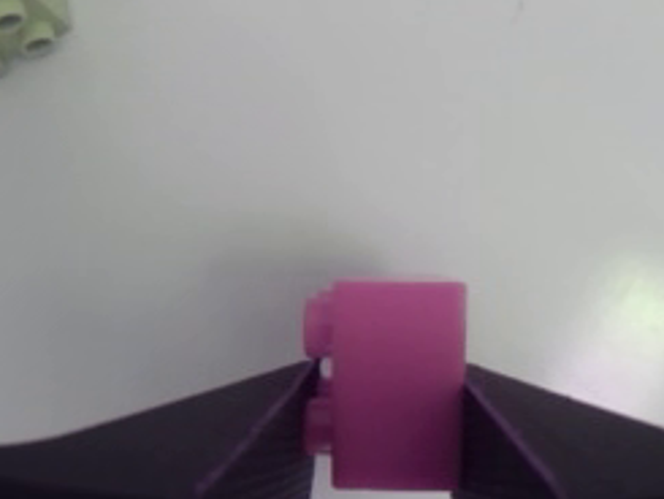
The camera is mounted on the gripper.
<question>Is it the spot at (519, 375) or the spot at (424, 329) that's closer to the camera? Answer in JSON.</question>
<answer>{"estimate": "spot at (424, 329)"}</answer>
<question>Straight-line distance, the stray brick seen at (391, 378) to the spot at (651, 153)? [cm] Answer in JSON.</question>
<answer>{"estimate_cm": 9.4}</answer>
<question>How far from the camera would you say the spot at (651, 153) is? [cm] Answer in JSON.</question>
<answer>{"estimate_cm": 13.5}</answer>
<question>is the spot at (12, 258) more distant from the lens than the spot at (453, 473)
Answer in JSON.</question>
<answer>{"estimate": true}</answer>
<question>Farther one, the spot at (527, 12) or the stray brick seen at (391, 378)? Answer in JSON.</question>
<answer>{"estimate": "spot at (527, 12)"}</answer>
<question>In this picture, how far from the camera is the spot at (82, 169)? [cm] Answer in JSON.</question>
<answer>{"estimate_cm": 13.8}</answer>
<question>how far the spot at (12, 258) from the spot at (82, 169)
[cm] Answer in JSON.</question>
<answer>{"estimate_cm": 2.9}</answer>
